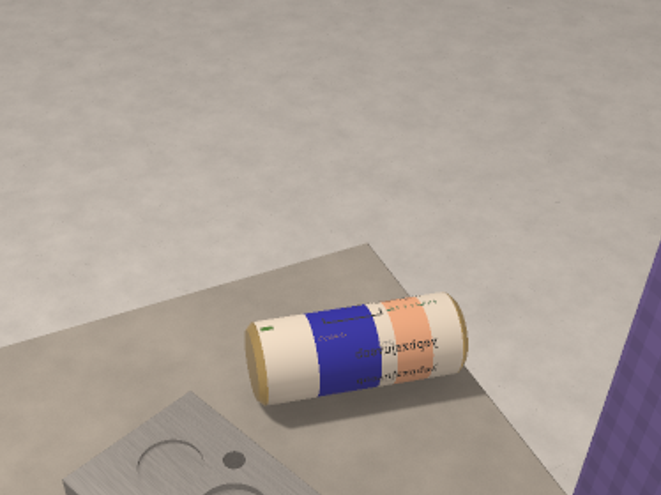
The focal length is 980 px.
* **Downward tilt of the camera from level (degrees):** 39°
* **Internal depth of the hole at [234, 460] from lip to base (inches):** 0.6 in
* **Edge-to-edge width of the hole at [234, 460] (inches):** 0.5 in
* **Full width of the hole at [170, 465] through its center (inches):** 1.5 in
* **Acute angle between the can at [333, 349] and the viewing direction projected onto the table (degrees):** 73°
